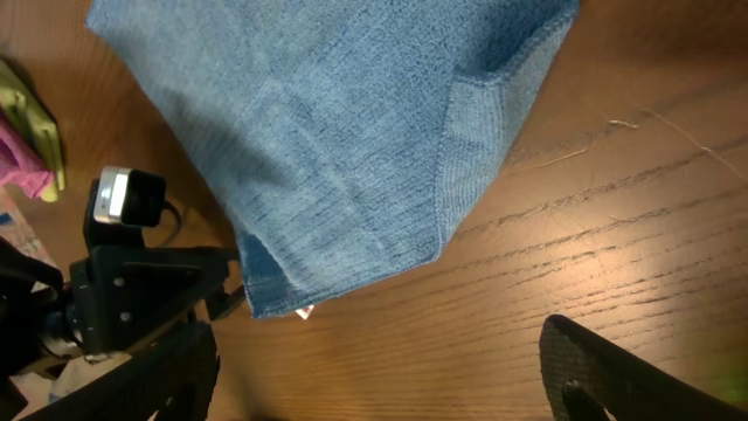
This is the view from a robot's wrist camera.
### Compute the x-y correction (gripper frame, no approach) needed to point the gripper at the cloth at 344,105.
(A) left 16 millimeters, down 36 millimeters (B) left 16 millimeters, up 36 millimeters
(B) left 16 millimeters, up 36 millimeters

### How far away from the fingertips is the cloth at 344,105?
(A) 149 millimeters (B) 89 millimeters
(A) 149 millimeters

